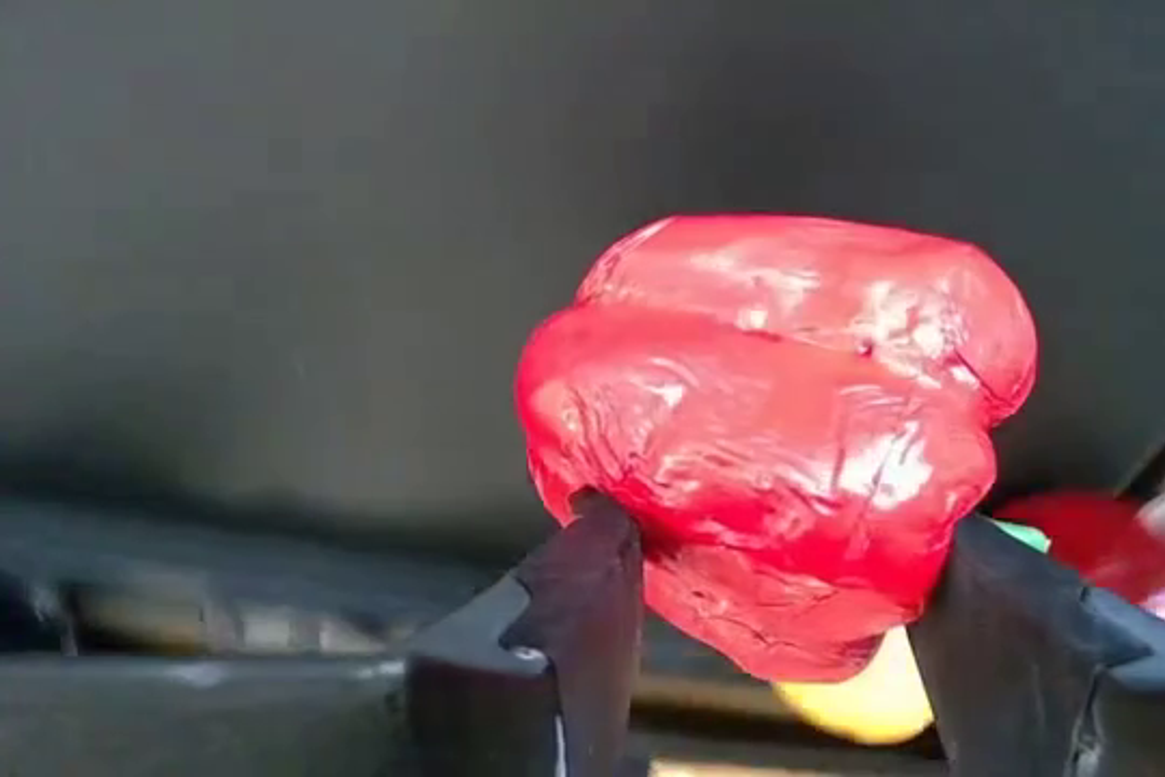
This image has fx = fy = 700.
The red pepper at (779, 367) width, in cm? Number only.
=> 6.2
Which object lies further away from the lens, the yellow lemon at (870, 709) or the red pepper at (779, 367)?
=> yellow lemon
